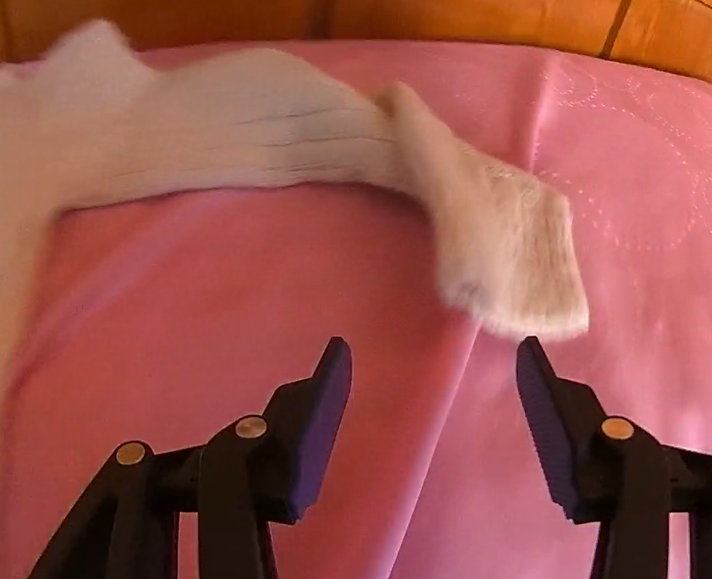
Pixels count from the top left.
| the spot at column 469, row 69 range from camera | 34.3 cm |
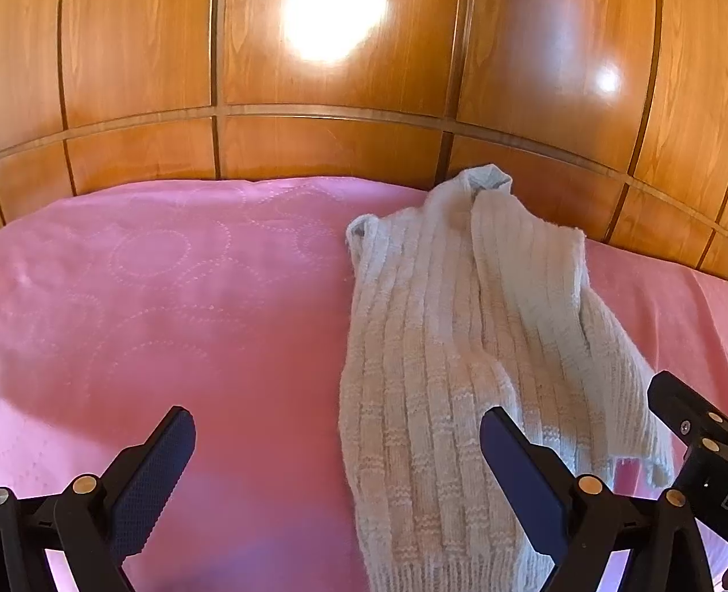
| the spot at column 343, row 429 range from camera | 22.4 cm |
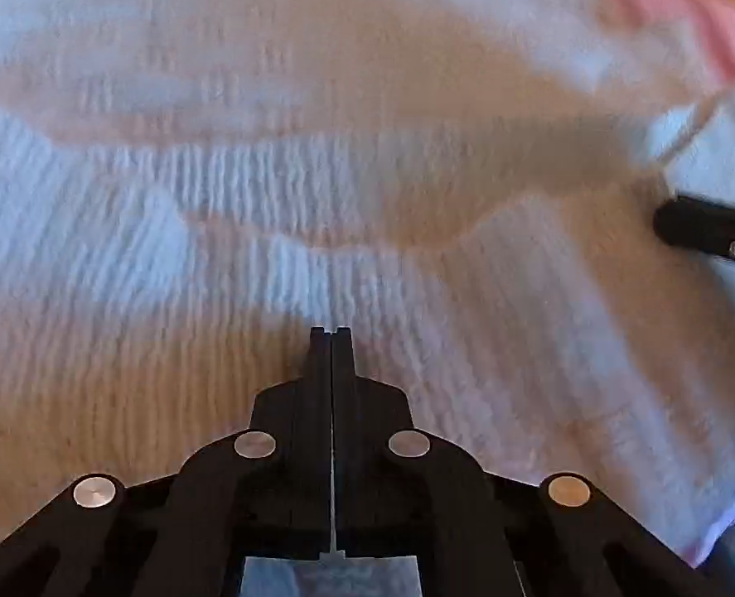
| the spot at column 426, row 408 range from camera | 13.6 cm |
